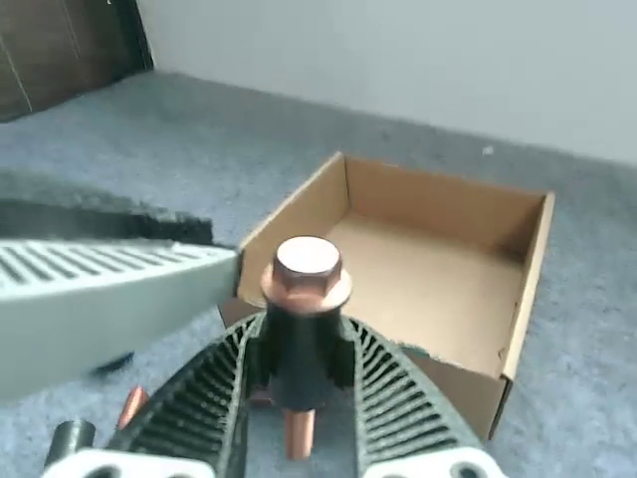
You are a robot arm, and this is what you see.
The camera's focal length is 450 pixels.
<question>Q: distance between pixel 90,183 and pixel 109,128 in cm?</question>
<answer>12.8 centimeters</answer>
<question>Does pixel 82,302 appear deeper in the image than the sleeve at 300,363? Return a boolean.</question>
<answer>False</answer>
<question>camera to pixel 341,217 longer than camera to pixel 373,127? Return a boolean.</question>
<answer>False</answer>
<question>What's the camera depth reading for pixel 153,95 in cm?</question>
<answer>60.8 centimeters</answer>
